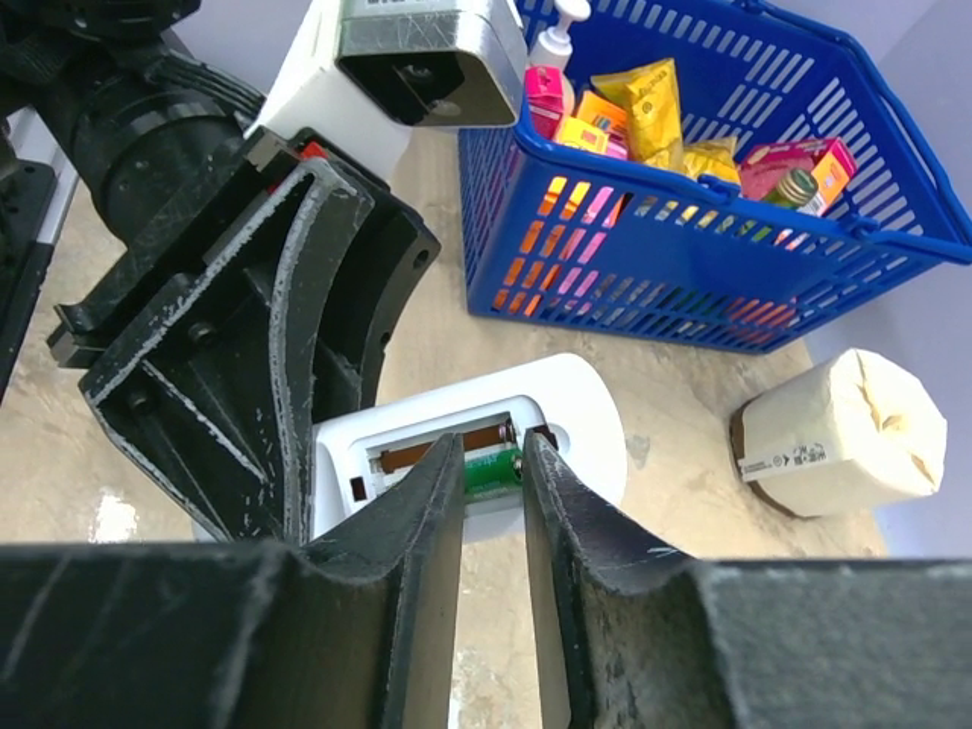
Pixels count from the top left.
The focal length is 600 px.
Horizontal alignment with the remote control at (583, 412) requires moving which way, left or right? -> right
how far to the green battery at (489, 471) from the fingertips
(in inches) Number only. -> 0.5
how far ahead along the gripper direction is the remote control at (583, 412)
(in inches) Number only. -> 0.4
